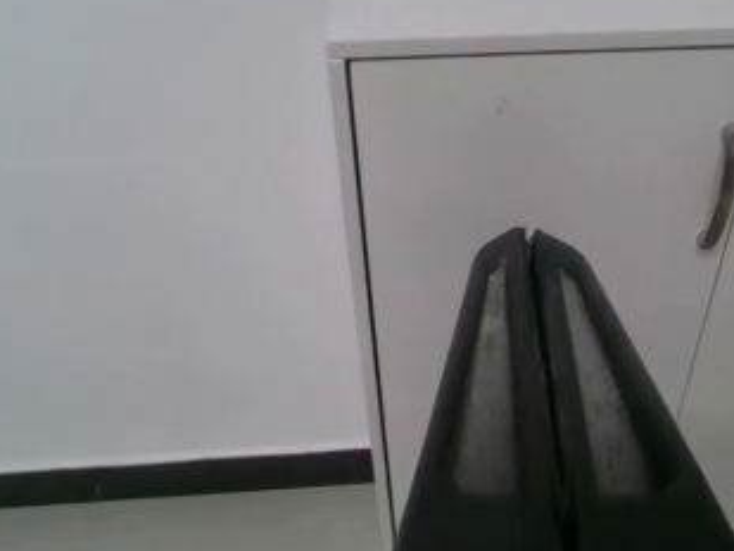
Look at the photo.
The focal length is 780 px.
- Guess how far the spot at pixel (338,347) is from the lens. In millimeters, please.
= 854
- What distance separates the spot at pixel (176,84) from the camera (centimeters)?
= 66.0
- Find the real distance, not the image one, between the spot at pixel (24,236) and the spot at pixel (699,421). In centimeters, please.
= 61.1
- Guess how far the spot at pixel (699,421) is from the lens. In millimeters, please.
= 555
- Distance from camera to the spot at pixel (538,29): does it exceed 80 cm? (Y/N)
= N
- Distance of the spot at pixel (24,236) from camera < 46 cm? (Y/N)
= N
